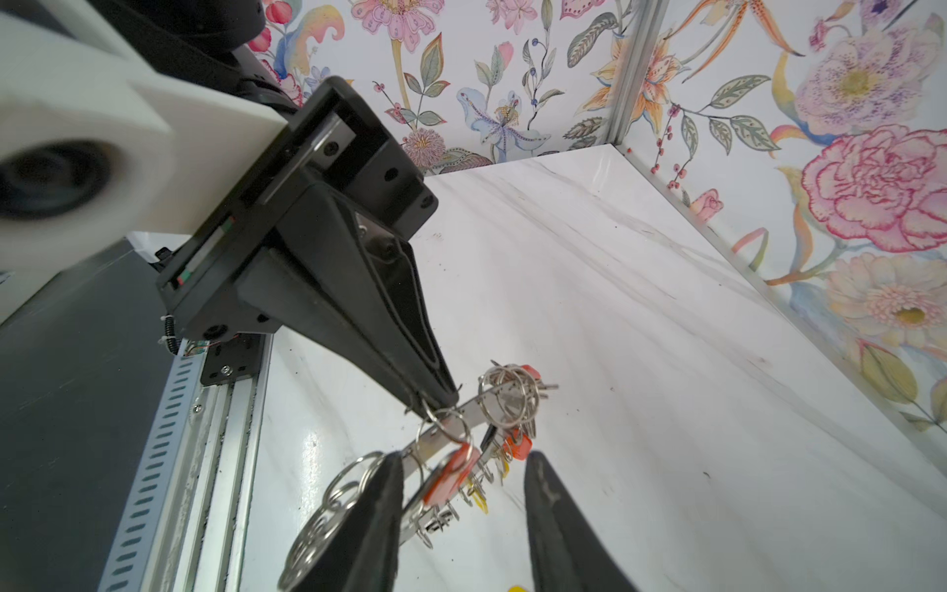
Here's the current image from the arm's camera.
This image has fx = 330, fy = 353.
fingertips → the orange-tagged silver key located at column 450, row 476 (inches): 0.9
